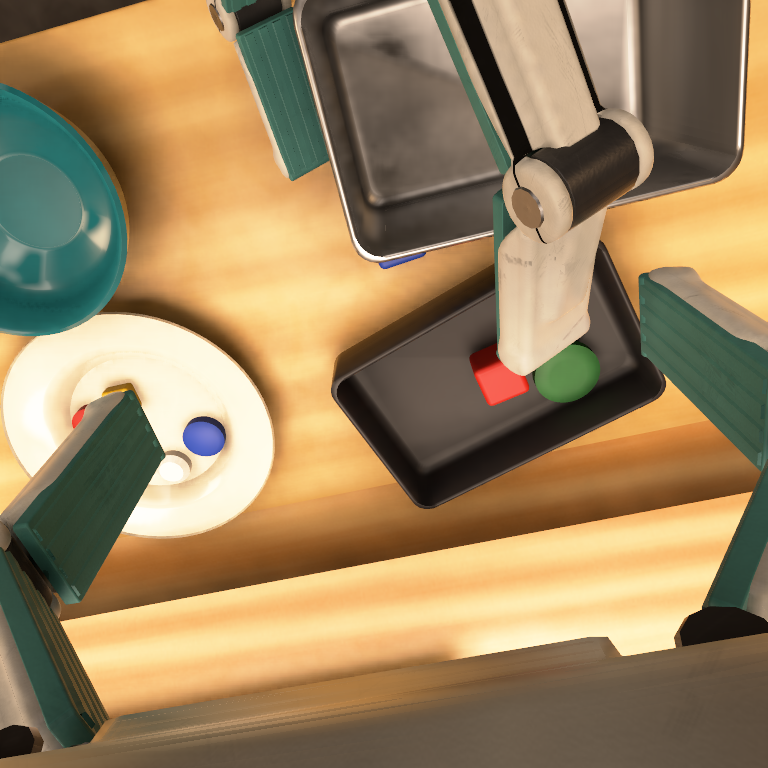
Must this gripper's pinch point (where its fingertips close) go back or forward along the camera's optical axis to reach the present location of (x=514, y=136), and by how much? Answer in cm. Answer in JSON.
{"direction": "back", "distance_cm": 5.8}

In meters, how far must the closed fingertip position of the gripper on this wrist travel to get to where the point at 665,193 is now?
0.124

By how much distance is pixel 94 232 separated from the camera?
11.36 inches

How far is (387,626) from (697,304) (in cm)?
23.8

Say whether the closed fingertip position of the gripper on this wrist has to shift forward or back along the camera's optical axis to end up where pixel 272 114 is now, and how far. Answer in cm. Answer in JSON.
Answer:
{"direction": "forward", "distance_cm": 5.4}

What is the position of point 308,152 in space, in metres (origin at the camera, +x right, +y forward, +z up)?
(-0.031, 0.244, 0.095)

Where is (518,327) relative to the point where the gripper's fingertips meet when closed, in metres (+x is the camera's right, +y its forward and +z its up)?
(0.034, -0.020, 0.010)

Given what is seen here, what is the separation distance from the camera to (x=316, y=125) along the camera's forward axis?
239mm

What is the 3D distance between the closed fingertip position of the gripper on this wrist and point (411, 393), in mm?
171

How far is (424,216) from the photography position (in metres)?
0.257

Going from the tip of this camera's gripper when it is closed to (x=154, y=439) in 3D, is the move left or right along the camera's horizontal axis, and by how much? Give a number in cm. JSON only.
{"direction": "left", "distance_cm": 6.9}

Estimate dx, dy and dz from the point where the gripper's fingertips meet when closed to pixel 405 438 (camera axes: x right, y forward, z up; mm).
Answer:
(13, 184, -37)

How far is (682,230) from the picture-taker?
0.994ft

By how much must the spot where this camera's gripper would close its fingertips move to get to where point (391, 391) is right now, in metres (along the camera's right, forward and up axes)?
(0.004, 0.169, -0.008)

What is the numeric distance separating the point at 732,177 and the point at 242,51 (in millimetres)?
235

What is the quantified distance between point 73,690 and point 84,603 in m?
0.383

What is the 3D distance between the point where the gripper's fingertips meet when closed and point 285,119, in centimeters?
12.0

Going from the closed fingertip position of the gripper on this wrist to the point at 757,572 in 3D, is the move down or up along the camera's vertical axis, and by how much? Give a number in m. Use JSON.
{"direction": "down", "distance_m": 0.027}

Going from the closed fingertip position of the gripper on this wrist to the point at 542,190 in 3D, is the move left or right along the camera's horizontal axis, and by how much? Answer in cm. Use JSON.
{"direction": "right", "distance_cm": 2.9}

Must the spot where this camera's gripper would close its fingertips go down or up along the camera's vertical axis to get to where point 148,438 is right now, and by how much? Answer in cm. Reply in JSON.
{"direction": "down", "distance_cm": 2.0}
